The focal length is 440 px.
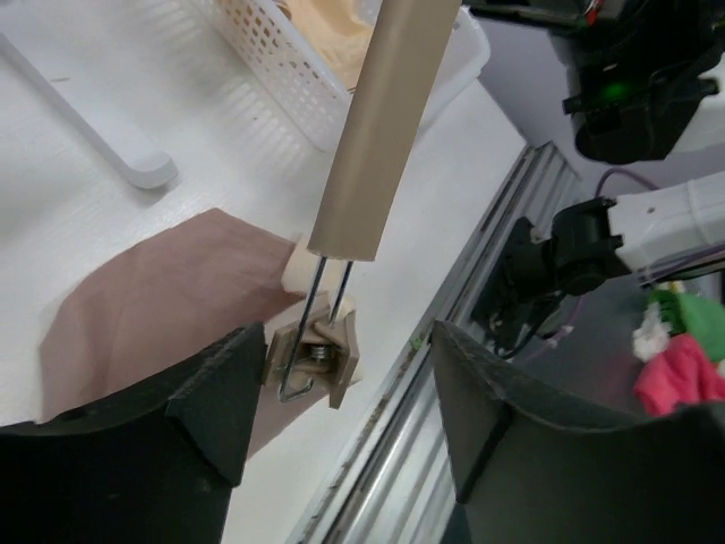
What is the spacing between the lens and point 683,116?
273 mm

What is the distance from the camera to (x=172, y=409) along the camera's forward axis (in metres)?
0.076

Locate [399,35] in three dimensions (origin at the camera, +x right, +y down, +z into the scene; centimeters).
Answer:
(1.0, -7.0, 12.7)

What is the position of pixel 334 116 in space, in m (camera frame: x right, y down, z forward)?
(-0.027, -0.141, 0.385)

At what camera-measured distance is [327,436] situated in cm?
37.2

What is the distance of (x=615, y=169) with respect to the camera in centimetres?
70.7

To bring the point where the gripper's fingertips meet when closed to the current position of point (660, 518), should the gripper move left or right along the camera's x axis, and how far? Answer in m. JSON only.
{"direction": "right", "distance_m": 0.028}

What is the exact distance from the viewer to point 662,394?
24.75 inches

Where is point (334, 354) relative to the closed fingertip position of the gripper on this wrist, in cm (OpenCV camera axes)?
(-0.5, 1.1, 1.1)

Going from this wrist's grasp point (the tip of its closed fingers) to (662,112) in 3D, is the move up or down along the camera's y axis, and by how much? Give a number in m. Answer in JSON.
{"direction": "up", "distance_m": 0.117}

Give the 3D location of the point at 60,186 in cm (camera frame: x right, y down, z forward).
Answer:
(-21.6, -6.5, 31.1)

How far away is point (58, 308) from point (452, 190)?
43.4cm

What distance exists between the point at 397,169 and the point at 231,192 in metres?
0.274

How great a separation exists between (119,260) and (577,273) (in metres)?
0.428

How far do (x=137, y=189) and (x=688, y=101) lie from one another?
38.0 centimetres

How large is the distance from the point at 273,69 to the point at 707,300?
0.789 m

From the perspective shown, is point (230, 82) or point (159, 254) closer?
point (159, 254)

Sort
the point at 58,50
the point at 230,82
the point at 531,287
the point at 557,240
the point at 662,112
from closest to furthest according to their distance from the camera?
the point at 662,112 → the point at 58,50 → the point at 230,82 → the point at 557,240 → the point at 531,287

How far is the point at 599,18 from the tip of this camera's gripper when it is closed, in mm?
155

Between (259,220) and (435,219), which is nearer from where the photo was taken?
(259,220)

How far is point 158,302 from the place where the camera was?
0.325 m

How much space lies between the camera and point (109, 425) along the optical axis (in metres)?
0.063

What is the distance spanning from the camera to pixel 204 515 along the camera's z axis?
0.257 ft

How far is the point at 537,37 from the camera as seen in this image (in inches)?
24.90

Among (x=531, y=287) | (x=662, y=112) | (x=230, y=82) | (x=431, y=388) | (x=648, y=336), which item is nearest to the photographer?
(x=431, y=388)

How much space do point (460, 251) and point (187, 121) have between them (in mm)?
327

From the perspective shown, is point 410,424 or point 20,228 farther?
point 410,424
